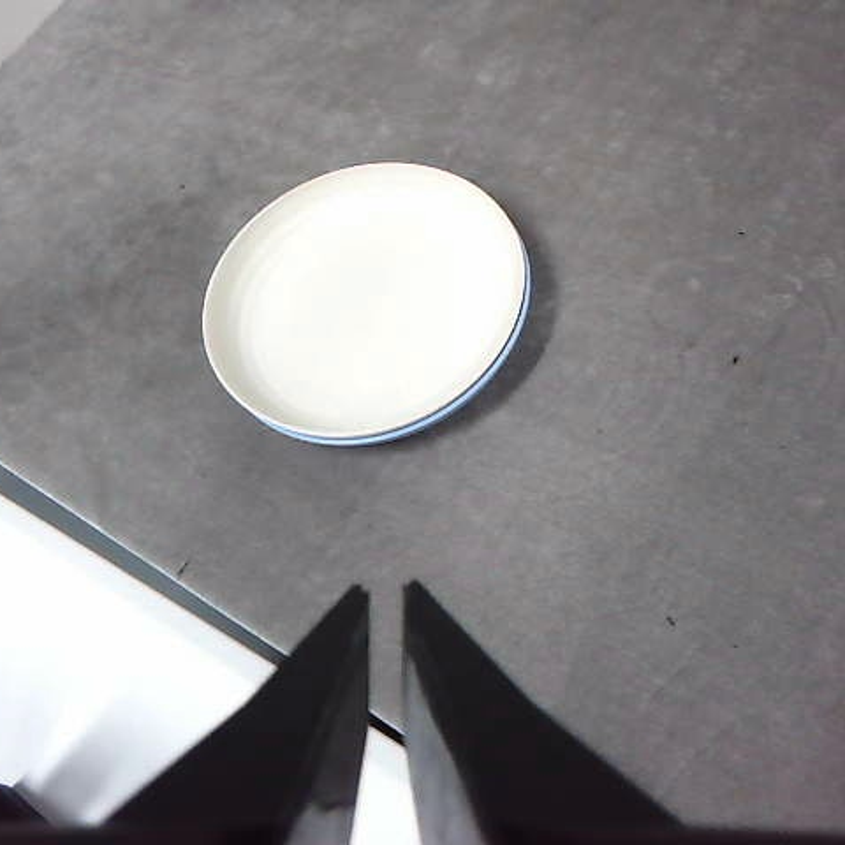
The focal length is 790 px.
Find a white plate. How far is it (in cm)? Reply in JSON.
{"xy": [365, 303], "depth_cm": 50.8}
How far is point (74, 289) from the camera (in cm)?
60.9
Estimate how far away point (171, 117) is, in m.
0.680
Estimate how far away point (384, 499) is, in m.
0.448
